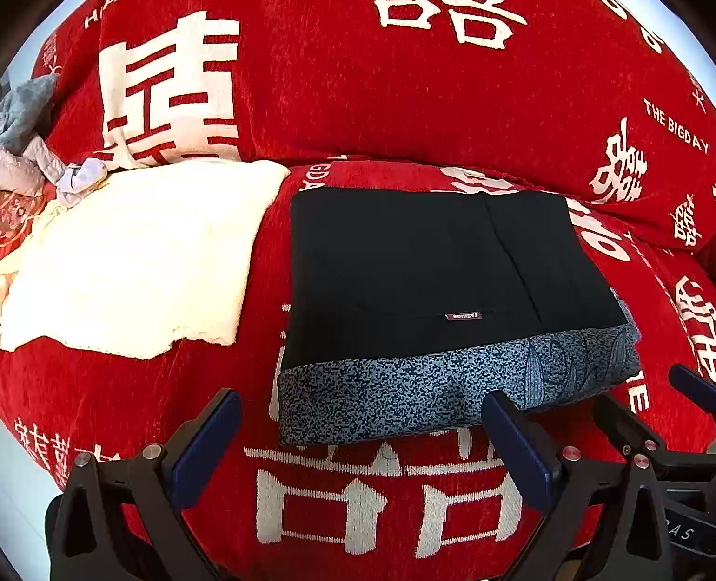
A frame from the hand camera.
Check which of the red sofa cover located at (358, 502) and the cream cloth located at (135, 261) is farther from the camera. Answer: the cream cloth
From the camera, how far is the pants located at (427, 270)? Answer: 18.1 centimetres
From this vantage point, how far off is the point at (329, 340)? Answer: 14.5 centimetres
